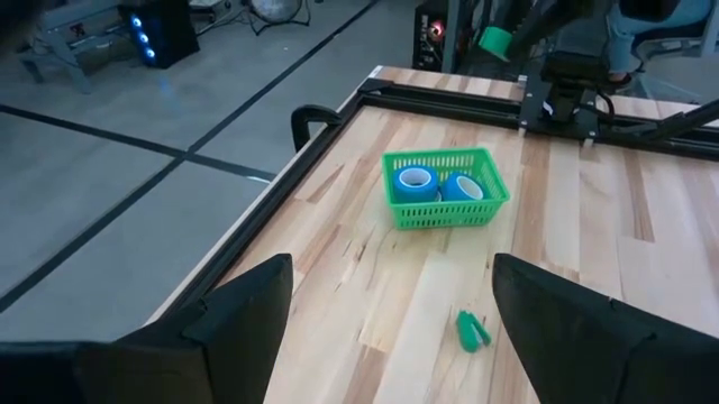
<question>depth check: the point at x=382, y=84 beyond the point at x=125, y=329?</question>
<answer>No</answer>
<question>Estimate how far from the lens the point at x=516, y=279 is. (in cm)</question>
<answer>9.2</answer>
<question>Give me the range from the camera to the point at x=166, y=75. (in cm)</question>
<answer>303.3</answer>
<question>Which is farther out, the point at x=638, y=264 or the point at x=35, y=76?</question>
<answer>point at x=35, y=76</answer>
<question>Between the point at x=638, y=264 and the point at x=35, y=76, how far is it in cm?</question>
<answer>419.1</answer>
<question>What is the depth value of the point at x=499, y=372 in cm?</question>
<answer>35.3</answer>
